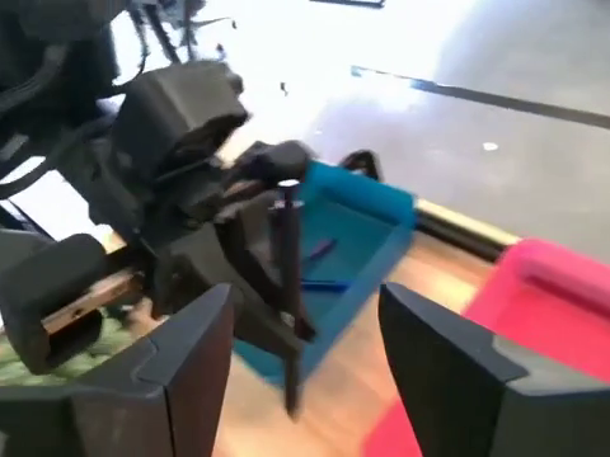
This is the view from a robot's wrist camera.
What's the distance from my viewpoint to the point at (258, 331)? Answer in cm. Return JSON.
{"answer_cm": 20.5}

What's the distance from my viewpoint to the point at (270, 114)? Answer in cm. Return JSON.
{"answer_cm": 243.8}

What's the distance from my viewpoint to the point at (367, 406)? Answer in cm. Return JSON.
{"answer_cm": 39.6}

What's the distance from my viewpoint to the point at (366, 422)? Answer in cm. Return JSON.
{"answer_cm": 38.7}

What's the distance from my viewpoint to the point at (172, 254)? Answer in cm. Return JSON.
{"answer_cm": 19.6}

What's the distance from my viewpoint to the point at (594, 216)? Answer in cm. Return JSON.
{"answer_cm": 143.9}

